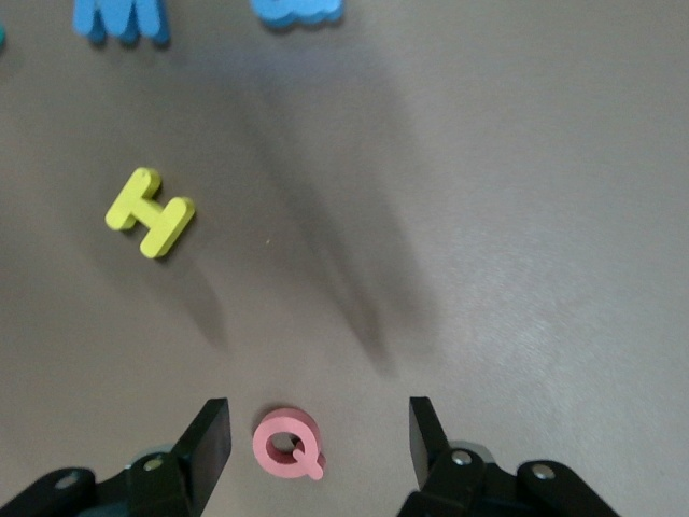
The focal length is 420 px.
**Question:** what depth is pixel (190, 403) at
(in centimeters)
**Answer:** 20.8

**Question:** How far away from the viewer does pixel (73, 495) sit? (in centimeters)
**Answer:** 9.7

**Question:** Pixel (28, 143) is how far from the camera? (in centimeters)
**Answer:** 19.4

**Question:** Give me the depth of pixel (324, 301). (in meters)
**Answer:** 0.192

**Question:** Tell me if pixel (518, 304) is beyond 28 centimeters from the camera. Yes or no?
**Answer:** No

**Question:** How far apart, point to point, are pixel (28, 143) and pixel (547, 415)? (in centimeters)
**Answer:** 27.3

